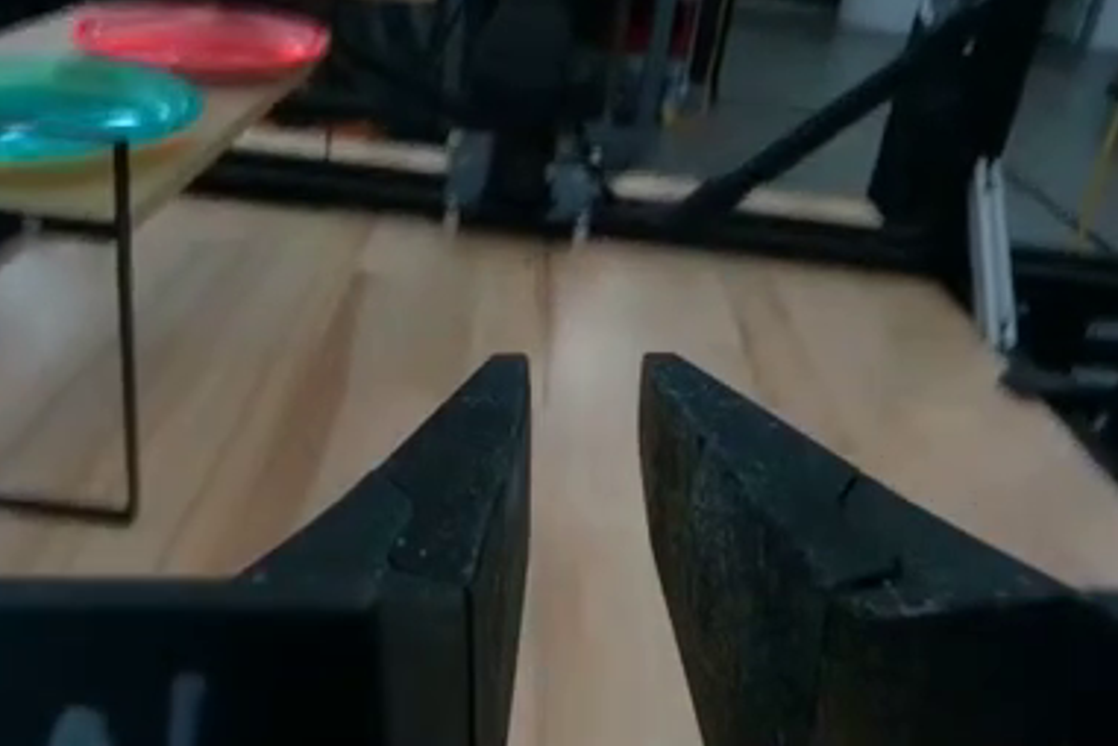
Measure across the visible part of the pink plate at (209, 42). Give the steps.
Actual size ≈ 15.6 cm
Opposite edges: (74, 41), (327, 41)
Size in pixels = 327 − 74 = 253 px
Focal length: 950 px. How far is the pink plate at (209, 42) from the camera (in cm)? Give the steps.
Distance from the camera = focal length × actual size ÷ size in pixels = 950 × 15.6 ÷ 253 = 58.6 cm
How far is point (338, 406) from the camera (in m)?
0.534
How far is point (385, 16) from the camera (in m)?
2.951
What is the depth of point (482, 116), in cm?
78.1
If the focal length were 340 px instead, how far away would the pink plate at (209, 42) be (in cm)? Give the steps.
Distance from the camera = focal length × actual size ÷ size in pixels = 340 × 15.6 ÷ 253 = 21.0 cm
